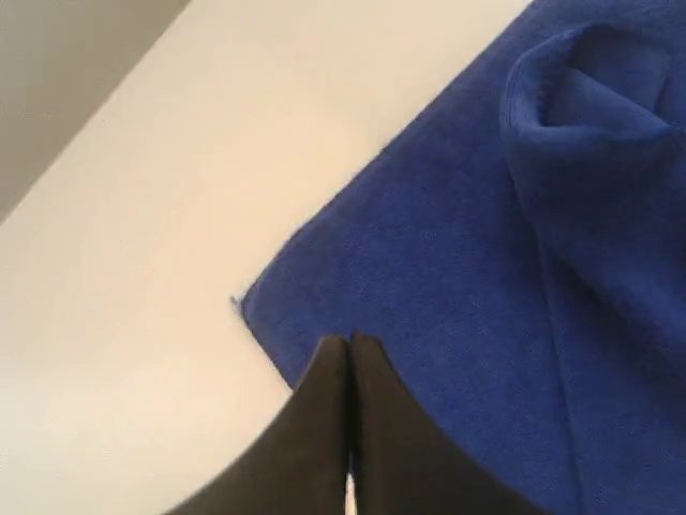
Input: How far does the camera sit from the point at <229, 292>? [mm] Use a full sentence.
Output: The distance from the camera to the point at <229, 292> is 295 mm.
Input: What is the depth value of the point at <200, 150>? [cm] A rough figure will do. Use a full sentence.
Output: The depth of the point at <200, 150> is 33 cm.
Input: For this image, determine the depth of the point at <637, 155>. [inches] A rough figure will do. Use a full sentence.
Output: From the lens, the point at <637, 155> is about 7 in away.
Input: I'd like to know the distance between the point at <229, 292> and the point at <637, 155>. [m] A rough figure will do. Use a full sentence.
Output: The distance from the point at <229, 292> to the point at <637, 155> is 0.21 m.
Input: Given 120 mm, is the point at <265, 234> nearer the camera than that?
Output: no
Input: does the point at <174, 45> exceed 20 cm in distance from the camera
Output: yes
